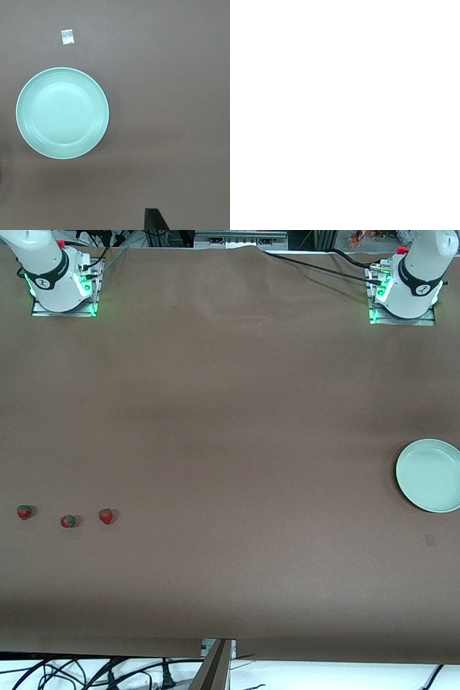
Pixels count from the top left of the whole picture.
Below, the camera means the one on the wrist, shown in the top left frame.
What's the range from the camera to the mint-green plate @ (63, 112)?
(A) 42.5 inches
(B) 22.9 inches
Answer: B
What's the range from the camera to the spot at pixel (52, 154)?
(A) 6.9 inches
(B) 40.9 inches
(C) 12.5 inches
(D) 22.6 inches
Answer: D
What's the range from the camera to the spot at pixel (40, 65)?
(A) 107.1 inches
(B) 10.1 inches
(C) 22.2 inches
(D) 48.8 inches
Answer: C
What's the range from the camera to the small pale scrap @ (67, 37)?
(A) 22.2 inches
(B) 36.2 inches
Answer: A
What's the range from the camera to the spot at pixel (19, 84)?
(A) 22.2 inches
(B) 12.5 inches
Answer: A
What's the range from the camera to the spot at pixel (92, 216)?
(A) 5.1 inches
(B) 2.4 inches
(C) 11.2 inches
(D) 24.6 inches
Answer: D
